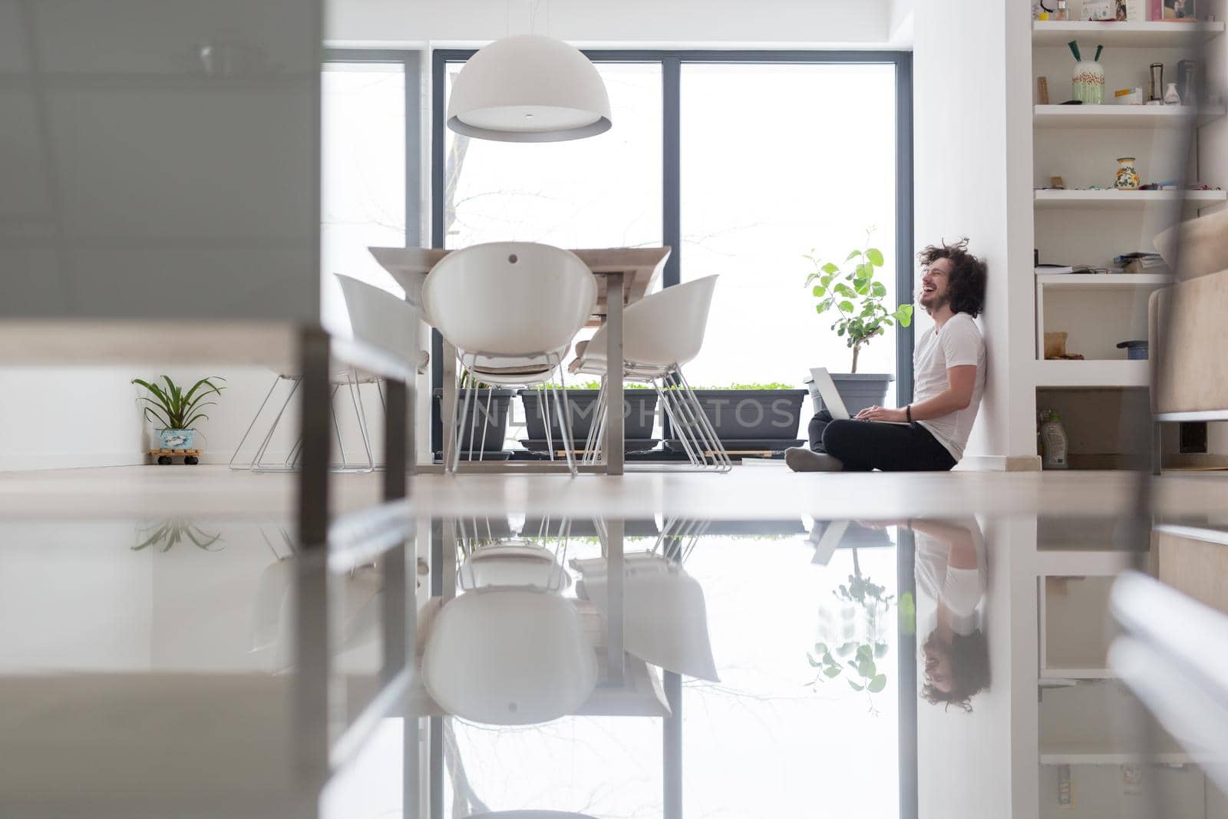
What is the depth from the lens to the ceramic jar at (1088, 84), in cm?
403.9
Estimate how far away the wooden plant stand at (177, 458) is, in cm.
498.8
